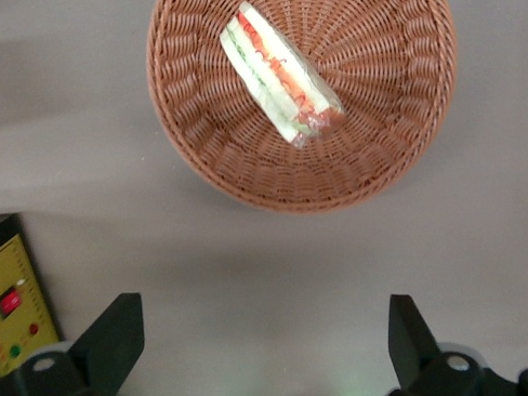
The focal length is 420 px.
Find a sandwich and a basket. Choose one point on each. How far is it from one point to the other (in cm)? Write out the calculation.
Sandwich: at (280, 74), depth ≈ 35.8 cm
Basket: at (385, 8), depth ≈ 42.3 cm
Difference in the image plane ≈ 13.1 cm
Depth difference = 42.3 − 35.8 = 6.5 cm
Total distance = √(difference in the image plane² + depth difference²) = √(13.1² + 6.5²) = 14.6 cm
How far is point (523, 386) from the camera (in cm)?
9.5
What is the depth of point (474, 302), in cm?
55.3
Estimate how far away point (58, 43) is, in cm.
44.3
